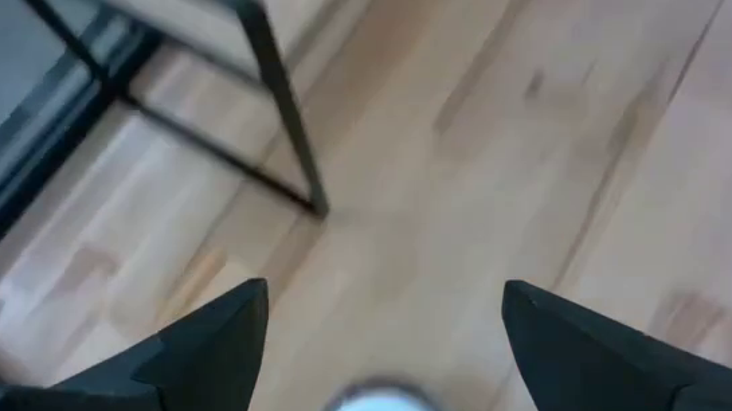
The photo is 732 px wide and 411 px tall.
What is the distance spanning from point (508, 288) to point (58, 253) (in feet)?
1.067

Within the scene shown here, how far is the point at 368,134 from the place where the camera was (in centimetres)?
31.4

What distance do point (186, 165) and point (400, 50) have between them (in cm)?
18.3

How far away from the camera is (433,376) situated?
259mm

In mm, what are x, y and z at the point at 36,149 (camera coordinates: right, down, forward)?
(-253, -43, 322)

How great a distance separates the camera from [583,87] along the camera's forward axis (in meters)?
0.313

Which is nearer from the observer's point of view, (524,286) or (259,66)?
(524,286)

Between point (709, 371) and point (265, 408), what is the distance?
248mm

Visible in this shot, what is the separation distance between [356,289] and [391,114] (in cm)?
12.8

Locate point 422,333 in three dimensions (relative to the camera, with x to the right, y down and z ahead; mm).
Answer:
(34, 79, 267)

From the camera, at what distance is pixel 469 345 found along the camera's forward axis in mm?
263

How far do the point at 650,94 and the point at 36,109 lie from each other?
46.1cm

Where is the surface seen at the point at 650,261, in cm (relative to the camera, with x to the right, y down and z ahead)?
(17.5, 3.5, 27.2)

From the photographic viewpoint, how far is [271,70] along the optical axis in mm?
157

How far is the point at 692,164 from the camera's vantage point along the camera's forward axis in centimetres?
29.0

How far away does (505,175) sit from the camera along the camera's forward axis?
0.297m

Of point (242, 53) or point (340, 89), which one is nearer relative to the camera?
point (242, 53)

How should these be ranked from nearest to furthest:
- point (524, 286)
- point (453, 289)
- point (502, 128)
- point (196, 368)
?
point (196, 368)
point (524, 286)
point (453, 289)
point (502, 128)

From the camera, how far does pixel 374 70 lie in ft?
1.085

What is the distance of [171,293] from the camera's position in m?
0.287

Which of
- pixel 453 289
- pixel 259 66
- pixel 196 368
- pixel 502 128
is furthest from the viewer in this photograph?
pixel 502 128

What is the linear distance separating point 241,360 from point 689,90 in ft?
1.145

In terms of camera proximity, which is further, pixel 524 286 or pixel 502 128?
pixel 502 128
